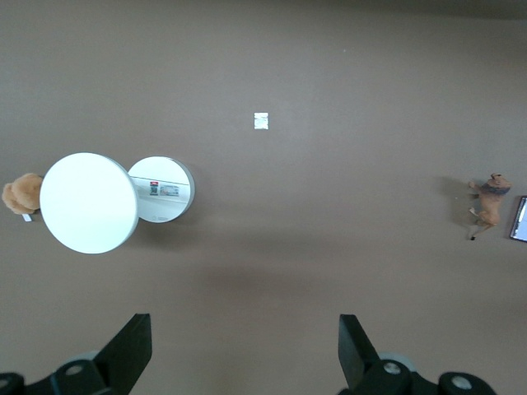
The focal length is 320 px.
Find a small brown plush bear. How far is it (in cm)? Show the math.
Location: (20, 197)
Edges: (19, 213), (23, 175)
Apparent span = sqrt((23 - 19)^2 + (213 - 175)^2) = 38 px
Real span ≈ 7.0 cm
Distance from the camera = focal length * real span / apparent span = 320 * 7.0 / 38 = 58.9 cm
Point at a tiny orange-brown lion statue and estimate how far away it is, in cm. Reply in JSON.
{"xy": [492, 191], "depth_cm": 54.3}
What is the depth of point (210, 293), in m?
0.620
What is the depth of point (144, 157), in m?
0.593
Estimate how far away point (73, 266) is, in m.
0.615
